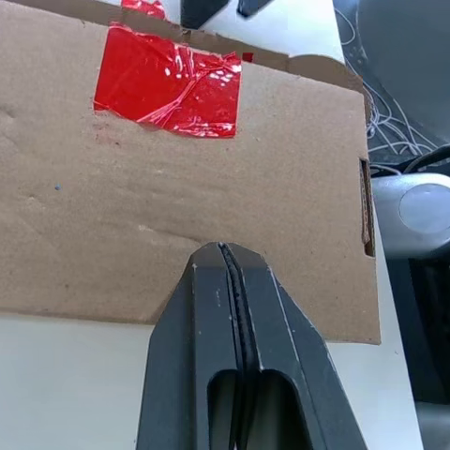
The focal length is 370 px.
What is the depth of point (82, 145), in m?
0.10
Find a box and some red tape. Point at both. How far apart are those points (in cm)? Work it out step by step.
Box: at (1, 128), depth ≈ 10.1 cm
Red tape: at (157, 82), depth ≈ 11.4 cm
Offset in the image plane ≈ 4.5 cm
Depth offset = 11.4 - 10.1 = 1.3 cm
Straight-line distance = √(offset in the image plane² + depth offset²) = √(4.5² + 1.3²) = 4.7 cm
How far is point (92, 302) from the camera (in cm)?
9.4
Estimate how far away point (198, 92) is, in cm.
11.6
